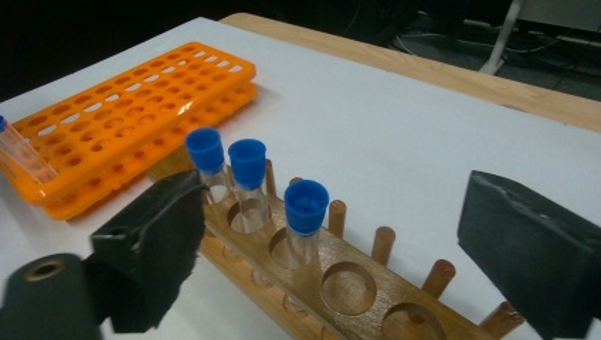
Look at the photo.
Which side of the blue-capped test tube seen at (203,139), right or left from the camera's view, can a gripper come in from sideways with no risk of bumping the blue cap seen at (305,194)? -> left
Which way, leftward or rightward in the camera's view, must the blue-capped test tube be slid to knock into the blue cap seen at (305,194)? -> rightward
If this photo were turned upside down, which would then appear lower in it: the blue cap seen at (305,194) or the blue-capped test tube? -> the blue-capped test tube
